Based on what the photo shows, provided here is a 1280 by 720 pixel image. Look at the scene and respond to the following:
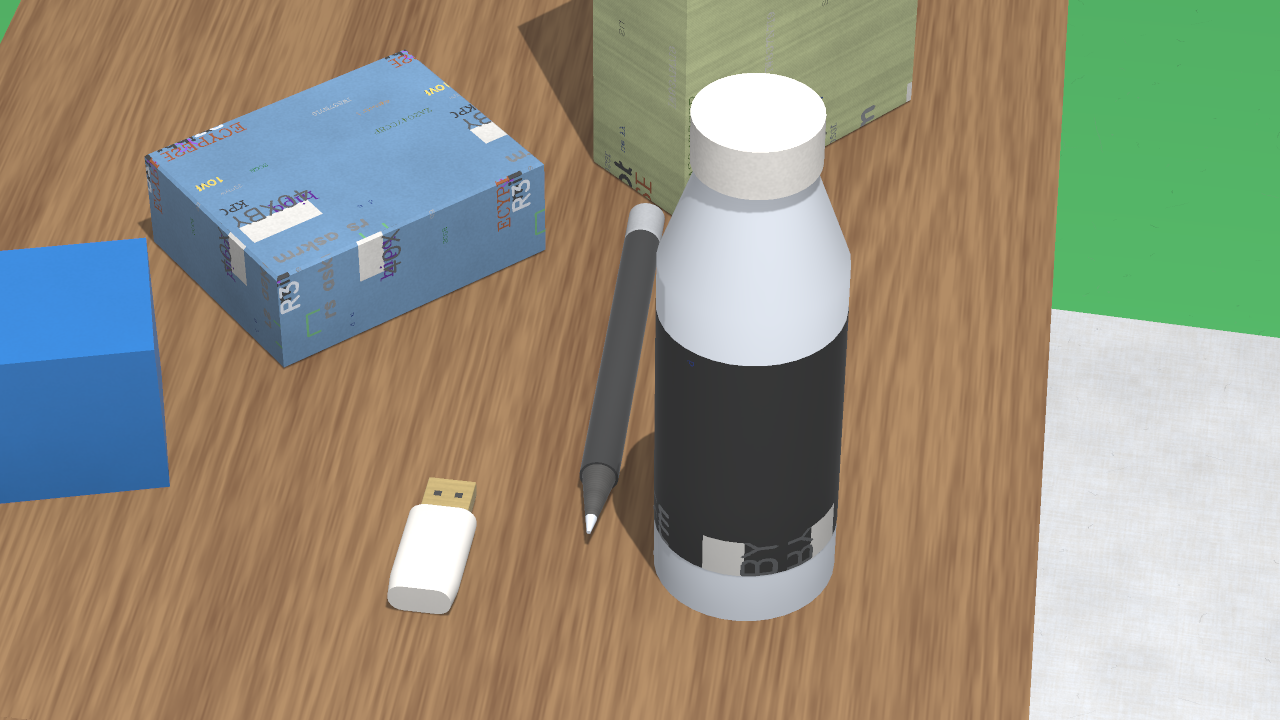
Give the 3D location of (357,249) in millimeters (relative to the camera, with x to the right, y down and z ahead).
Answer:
(-73, -29, 880)

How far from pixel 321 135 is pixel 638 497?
0.472 ft

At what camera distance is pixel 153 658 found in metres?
0.805

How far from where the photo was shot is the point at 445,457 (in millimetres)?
861

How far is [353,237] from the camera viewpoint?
0.881 m

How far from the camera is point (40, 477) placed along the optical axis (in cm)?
84.3

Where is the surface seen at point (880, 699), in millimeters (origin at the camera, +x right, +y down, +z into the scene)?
(57, 80, 796)

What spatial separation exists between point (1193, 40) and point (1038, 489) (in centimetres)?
261.9

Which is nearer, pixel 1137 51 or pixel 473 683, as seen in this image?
pixel 473 683

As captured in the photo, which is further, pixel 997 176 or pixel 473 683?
pixel 997 176

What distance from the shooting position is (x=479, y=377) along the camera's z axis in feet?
2.903

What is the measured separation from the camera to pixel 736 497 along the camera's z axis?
0.790 meters

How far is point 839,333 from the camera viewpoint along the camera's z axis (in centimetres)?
77.3

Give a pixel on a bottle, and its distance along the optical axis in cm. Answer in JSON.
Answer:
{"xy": [750, 357], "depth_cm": 76.2}

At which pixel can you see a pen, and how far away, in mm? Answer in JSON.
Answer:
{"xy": [620, 359], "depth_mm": 875}

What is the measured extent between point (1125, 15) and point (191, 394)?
2.657m

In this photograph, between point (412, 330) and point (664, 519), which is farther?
point (412, 330)

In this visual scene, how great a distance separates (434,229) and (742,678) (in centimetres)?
16.4

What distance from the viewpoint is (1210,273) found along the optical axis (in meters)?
3.118
